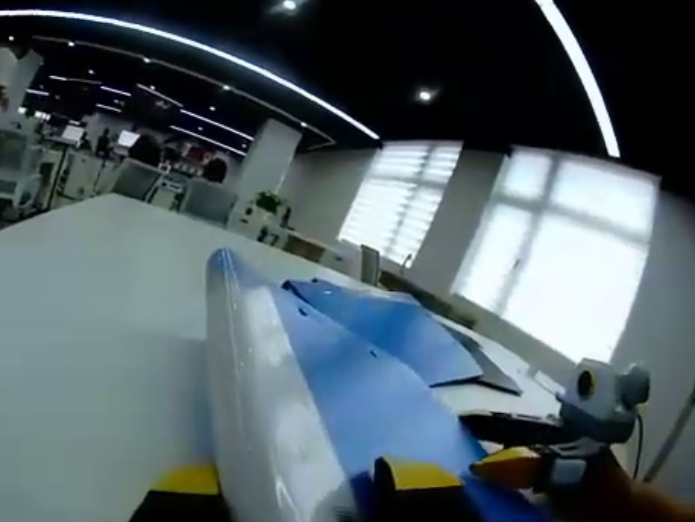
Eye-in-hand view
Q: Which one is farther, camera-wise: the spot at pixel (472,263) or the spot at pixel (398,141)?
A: The spot at pixel (398,141).
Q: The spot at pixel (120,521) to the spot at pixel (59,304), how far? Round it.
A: 16 centimeters.
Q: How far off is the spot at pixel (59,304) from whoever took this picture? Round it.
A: 15 centimeters.
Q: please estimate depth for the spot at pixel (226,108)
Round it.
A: 538 centimeters.
